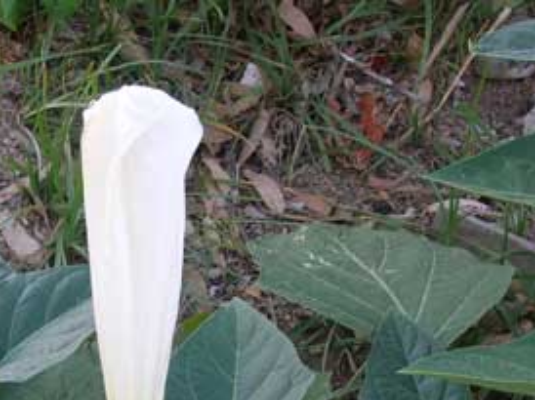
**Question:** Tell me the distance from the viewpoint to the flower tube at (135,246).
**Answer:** The flower tube at (135,246) sits about 64.1 centimetres away.

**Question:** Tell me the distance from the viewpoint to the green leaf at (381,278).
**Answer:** The green leaf at (381,278) sits about 90.3 centimetres away.

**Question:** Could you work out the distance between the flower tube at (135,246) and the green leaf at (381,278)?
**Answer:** approx 29.3 centimetres

